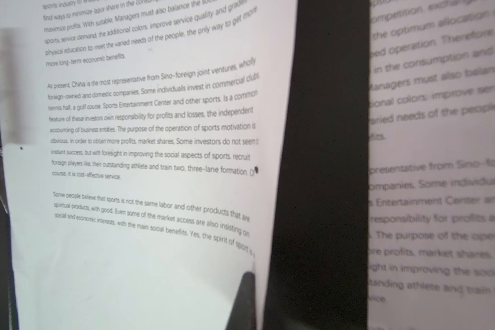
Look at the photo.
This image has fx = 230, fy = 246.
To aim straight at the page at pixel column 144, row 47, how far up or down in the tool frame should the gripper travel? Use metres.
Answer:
Around 0.082 m up, I think.
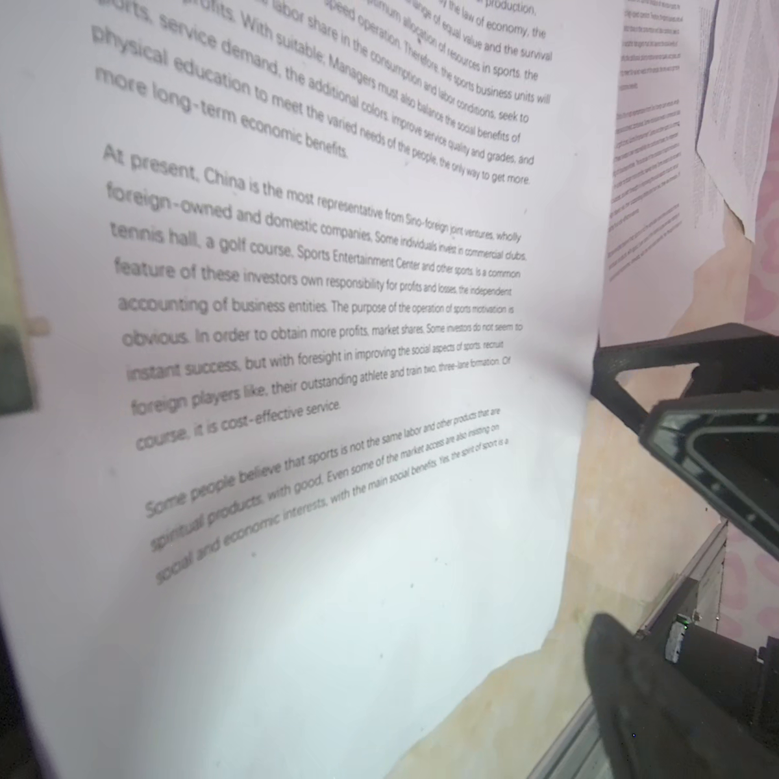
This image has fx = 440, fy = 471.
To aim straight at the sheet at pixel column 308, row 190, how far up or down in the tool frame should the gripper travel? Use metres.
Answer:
Around 0.080 m up, I think.
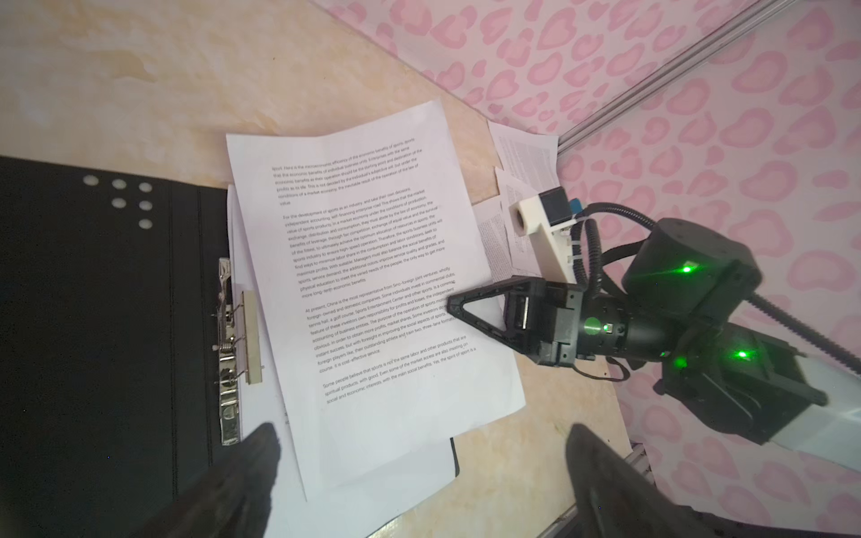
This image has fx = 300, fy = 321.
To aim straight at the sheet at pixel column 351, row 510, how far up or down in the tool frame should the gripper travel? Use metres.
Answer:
Around 0.208 m down, I think.
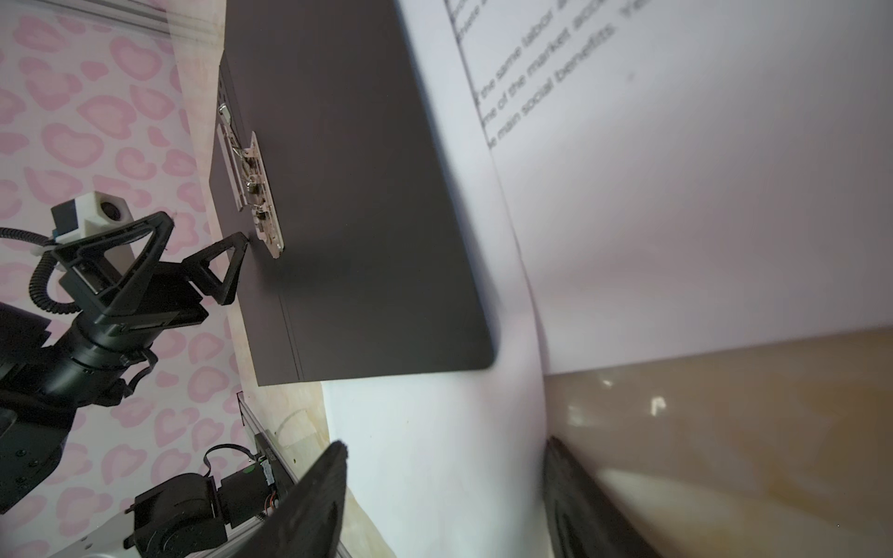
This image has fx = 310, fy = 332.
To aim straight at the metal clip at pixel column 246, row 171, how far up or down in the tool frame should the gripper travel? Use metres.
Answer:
Around 0.045 m up, I think.
